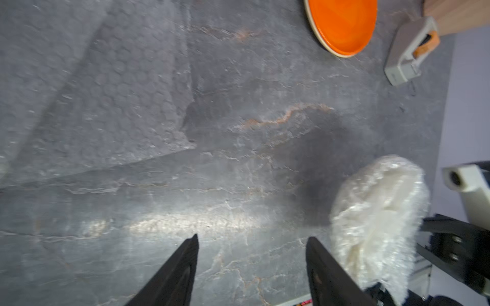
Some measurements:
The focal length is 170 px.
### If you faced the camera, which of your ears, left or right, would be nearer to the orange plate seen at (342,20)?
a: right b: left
b

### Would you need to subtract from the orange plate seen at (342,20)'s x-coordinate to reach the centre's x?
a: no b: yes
b

